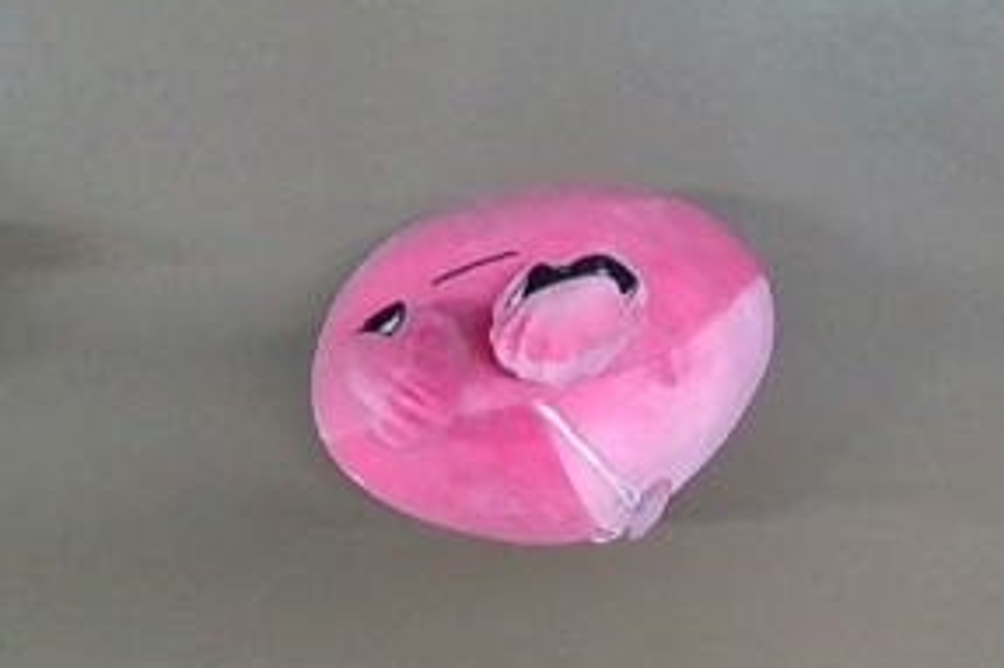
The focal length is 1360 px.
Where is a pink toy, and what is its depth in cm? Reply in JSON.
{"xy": [543, 351], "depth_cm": 44.8}
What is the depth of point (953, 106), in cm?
61.1
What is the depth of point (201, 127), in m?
0.626
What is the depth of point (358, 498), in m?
0.657
